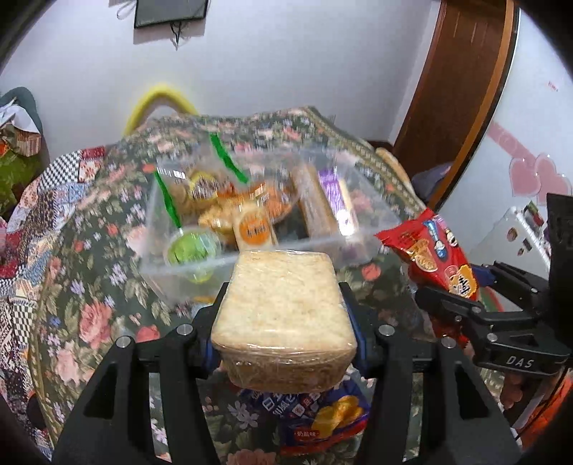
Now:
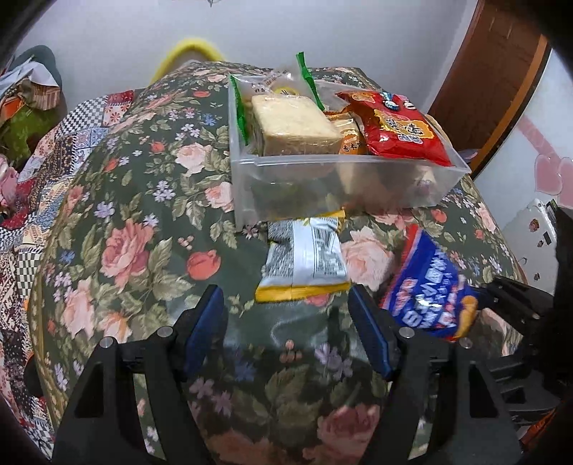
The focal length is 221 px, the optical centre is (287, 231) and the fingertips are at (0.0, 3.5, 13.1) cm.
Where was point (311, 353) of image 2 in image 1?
[225, 407]
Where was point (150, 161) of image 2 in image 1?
[107, 244]
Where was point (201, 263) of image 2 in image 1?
[146, 336]
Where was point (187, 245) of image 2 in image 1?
[136, 321]
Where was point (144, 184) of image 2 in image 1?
[103, 268]
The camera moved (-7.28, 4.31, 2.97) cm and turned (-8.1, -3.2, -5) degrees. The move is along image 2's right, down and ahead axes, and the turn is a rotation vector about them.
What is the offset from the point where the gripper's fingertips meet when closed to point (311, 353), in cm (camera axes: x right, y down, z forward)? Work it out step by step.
Match in image 1: (225, 407)
Lens distortion: too large to triangulate
Depth by eye ≈ 12.9 cm
Right of the camera ≈ 1.6 cm
Down from the camera ≈ 8.0 cm
Offset = (right, down, depth) - fingertips = (1.6, 8.0, 12.9) - (0.0, 3.5, 13.1) = (1.6, 4.5, -0.2) cm
Between the fingers? no
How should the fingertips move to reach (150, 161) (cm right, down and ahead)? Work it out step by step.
Match in image 1: (107, 244)
Lens distortion: too large to triangulate
Depth by eye ≈ 19.9 cm
Right of the camera ≈ -15.1 cm
Down from the camera ≈ -7.7 cm
Offset = (right, down, depth) - fingertips = (-15.1, -7.7, 19.9) - (0.0, 3.5, 13.1) = (-15.1, -11.2, 6.8) cm
Between the fingers? no
